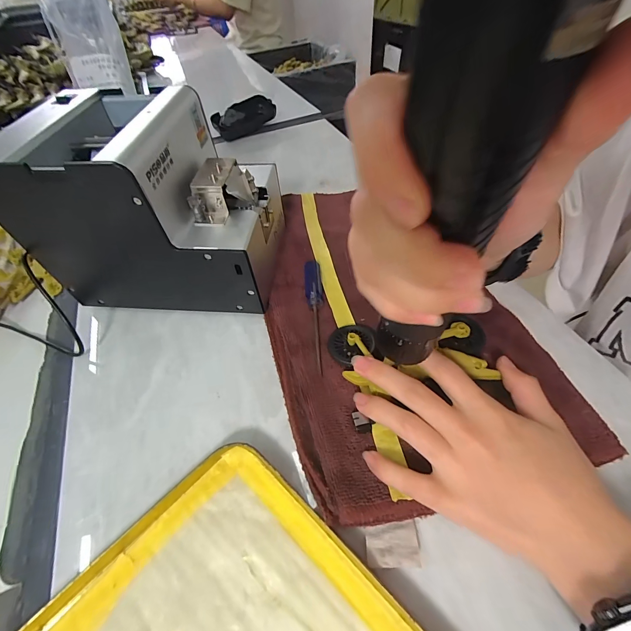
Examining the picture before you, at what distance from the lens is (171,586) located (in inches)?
6.92

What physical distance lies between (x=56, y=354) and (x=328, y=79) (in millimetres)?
1259

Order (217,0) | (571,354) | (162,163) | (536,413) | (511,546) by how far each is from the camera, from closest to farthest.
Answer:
(511,546)
(536,413)
(162,163)
(571,354)
(217,0)

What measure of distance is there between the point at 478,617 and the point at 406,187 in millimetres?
213

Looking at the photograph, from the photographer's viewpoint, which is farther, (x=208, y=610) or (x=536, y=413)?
(x=536, y=413)

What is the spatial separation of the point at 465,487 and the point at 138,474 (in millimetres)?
209

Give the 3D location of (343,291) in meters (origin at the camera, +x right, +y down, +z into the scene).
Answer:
(0.025, -0.022, 0.287)

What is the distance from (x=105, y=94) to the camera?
266 millimetres

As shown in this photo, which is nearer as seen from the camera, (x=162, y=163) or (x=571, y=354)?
(x=162, y=163)

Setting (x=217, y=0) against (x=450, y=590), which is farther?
(x=217, y=0)

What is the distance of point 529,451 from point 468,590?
0.081m

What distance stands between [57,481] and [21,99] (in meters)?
0.766

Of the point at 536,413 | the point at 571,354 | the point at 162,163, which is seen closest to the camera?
the point at 536,413

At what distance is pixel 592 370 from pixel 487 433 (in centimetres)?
14.1

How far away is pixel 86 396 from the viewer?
253 mm

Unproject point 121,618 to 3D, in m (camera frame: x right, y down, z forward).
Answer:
(-0.103, 0.161, 0.169)

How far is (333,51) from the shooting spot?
1182 millimetres

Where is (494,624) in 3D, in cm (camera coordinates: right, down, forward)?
(9.1, 15.7, 16.2)

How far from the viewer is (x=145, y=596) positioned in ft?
0.571

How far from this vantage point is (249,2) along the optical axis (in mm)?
1370

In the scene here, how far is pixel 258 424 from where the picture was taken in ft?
0.768

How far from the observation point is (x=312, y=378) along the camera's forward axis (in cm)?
24.1

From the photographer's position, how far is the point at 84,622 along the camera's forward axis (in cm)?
16.9
